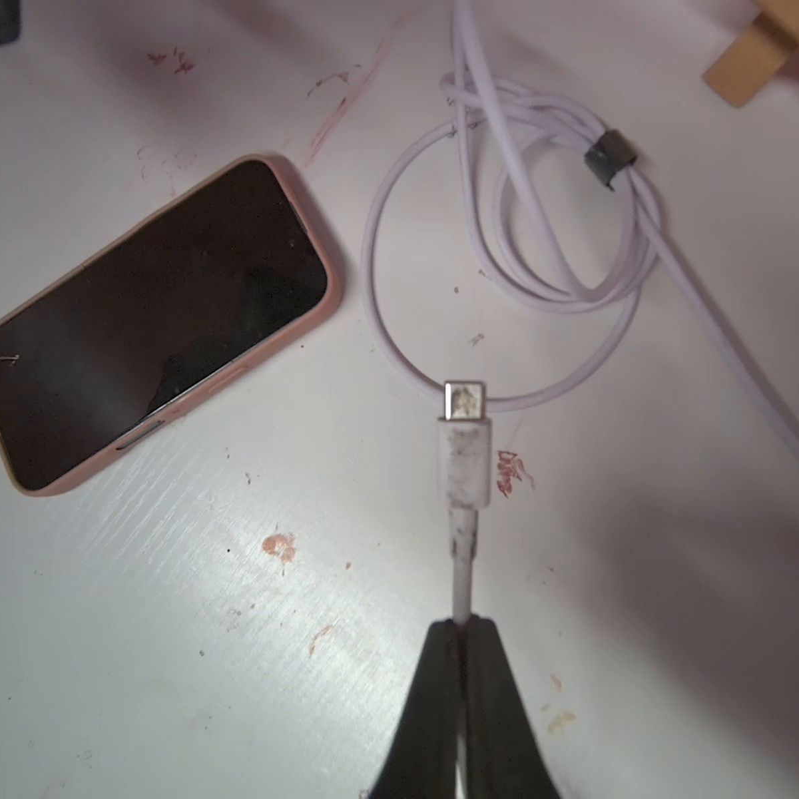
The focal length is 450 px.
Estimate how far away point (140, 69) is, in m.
0.212
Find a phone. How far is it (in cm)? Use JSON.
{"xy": [214, 284], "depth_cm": 18.1}
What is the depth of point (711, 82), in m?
0.180
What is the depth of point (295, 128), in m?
0.200
